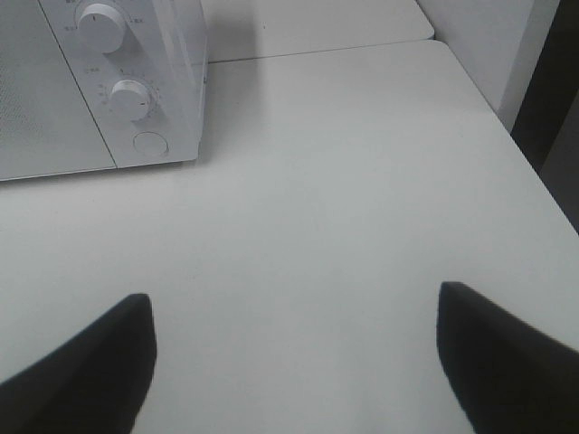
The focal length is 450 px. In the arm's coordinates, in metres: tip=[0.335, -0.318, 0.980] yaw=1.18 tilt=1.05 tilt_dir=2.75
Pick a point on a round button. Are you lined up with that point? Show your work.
Round button: pixel (101, 23)
Going straight down, the gripper lands: below the image
Gap right in the image ~ -0.153 m
Gap up in the image ~ 0.308 m
Image right, in the arm's axes = (cos(yaw), sin(yaw)) = (cos(1.18), sin(1.18)) = (0.381, 0.925)
Image up, in the arm's axes = (-sin(yaw), cos(yaw)) = (-0.925, 0.381)
Move = gap right * image right + gap up * image up = -0.153 * (0.381, 0.925) + 0.308 * (-0.925, 0.381) = (-0.343, -0.024) m
Goal = tip + move = (0.335, -0.318) + (-0.343, -0.024) = (-0.008, -0.342) m
Length of the move = sqrt((-0.343)**2 + (-0.024)**2) = 0.344 m
Lined up (within 0.02 m)? 0.344 >= 0.02, so no
